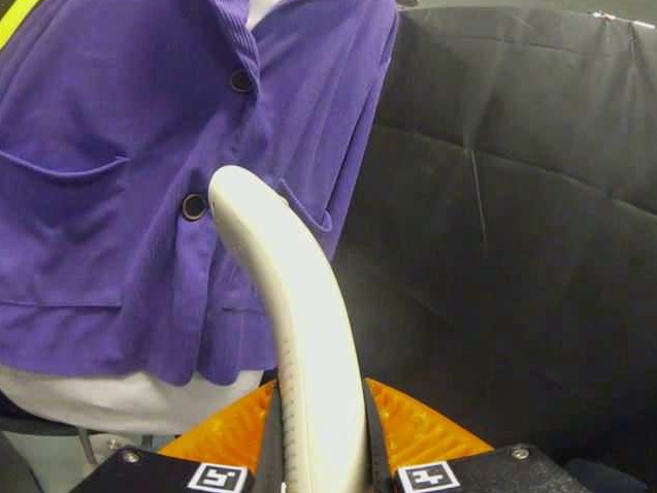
Query: depth from camera for the steamer seen at column 294, row 338
[1] 17.0 centimeters [2] 11.5 centimeters
Result: [2] 11.5 centimeters
Query: The black cloth wall seen at column 583, row 184 — depth?
[1] 66.8 centimeters [2] 47.6 centimeters [3] 131.2 centimeters [4] 93.6 centimeters
Result: [2] 47.6 centimeters
Query: What is the true 3D distance from the black cloth wall seen at column 583, row 184 to the white garment seen at column 119, row 398?
[1] 466.8 centimeters [2] 250.0 centimeters [3] 133.9 centimeters [4] 71.7 centimeters
Result: [4] 71.7 centimeters
Query: Depth check: which is nearer the camera, the white garment seen at column 119, row 398 or the surface at column 313, row 333?
[1] the surface at column 313, row 333 [2] the white garment seen at column 119, row 398
Result: [1] the surface at column 313, row 333
Query: What's the distance between the surface at column 472, row 247 and the steamer seen at column 294, row 338?
[1] 59.9 centimeters [2] 99.6 centimeters
Result: [1] 59.9 centimeters
Query: In three-dimensional space, how far apart are the surface at column 367, row 0 and the surface at column 313, row 333?
[1] 19.4 centimeters [2] 46.9 centimeters [3] 72.9 centimeters [4] 30.1 centimeters
Result: [4] 30.1 centimeters
